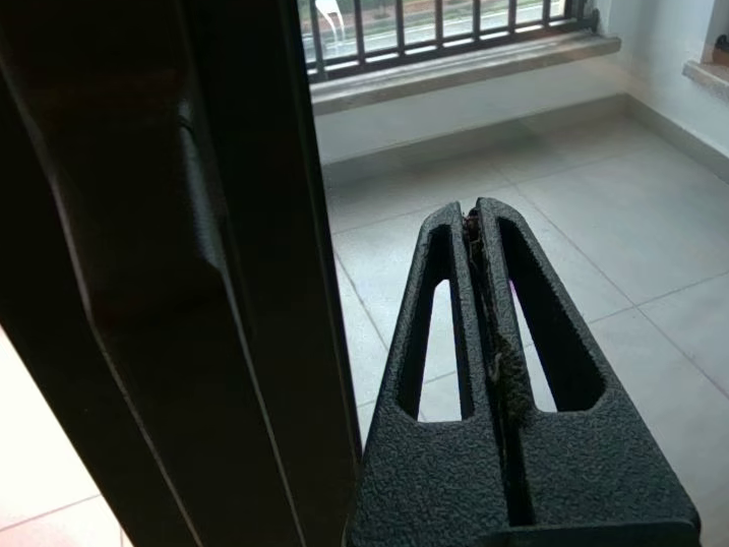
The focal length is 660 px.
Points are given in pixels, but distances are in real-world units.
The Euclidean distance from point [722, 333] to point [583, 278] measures 0.35 m.
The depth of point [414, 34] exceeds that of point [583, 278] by 0.44 m.
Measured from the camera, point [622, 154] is 1.99 m away.
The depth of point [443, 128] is 2.06 m.
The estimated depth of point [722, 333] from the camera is 1.47 m.
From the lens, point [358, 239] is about 1.82 m away.
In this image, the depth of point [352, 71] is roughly 2.06 m.
